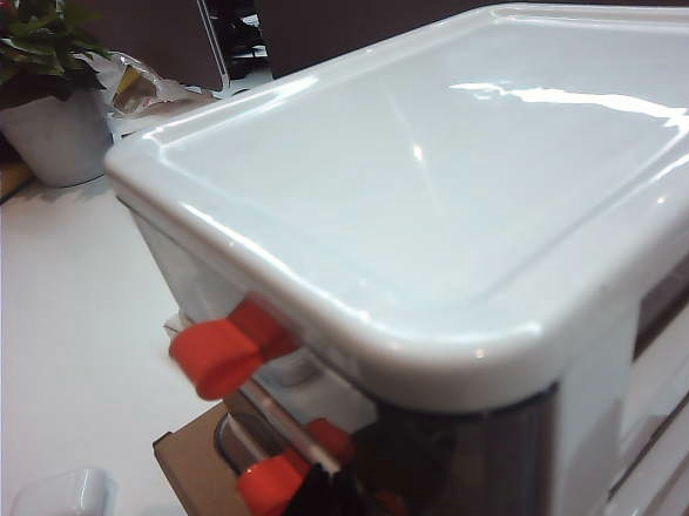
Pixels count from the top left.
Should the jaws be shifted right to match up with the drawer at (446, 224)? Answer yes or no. Yes
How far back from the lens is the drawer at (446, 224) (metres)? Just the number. 0.086
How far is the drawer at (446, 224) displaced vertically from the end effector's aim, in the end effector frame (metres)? 0.044 up
